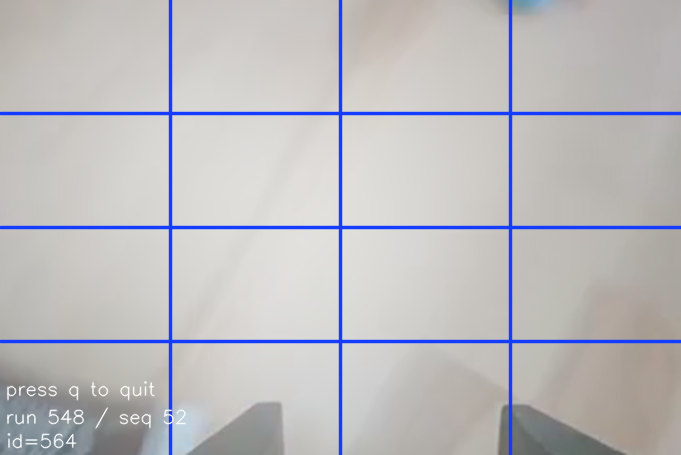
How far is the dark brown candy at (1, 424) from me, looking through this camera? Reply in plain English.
I'd say 16.1 centimeters.

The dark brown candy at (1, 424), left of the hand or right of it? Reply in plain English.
Easy: left.

